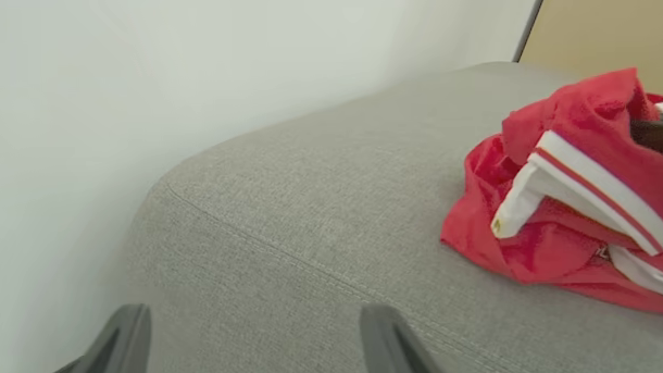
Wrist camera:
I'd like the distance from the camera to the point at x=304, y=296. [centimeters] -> Somewhere near 35.4 centimetres.
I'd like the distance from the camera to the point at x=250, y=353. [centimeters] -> Somewhere near 36.8 centimetres.
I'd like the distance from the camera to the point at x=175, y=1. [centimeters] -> Somewhere near 50.7 centimetres.
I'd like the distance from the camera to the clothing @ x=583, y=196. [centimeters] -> Somewhere near 29.5 centimetres.
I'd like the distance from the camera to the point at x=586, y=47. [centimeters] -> Somewhere near 181.3 centimetres.
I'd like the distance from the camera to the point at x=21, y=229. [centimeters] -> Somewhere near 44.7 centimetres.
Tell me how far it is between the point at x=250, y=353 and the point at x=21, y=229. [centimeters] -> About 24.7 centimetres, straight-line.
